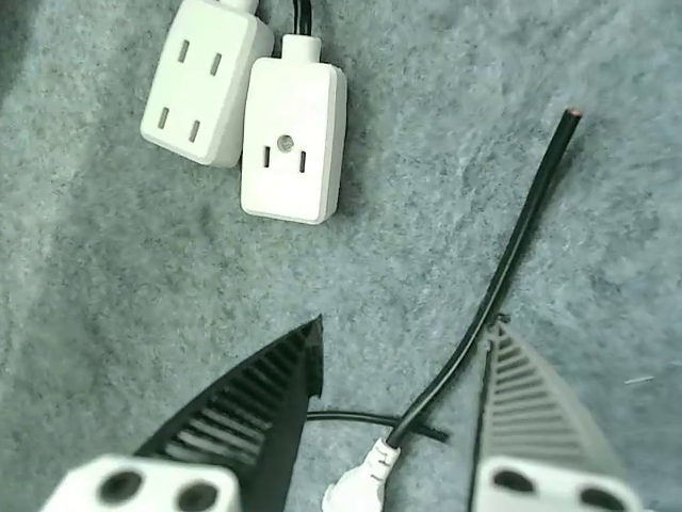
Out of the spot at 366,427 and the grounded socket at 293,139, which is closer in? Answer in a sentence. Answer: The nearer one is the grounded socket at 293,139.
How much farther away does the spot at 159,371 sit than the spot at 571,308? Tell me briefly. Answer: Just about 2.1 inches.
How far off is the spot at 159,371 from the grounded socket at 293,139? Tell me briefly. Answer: Roughly 4.9 inches.
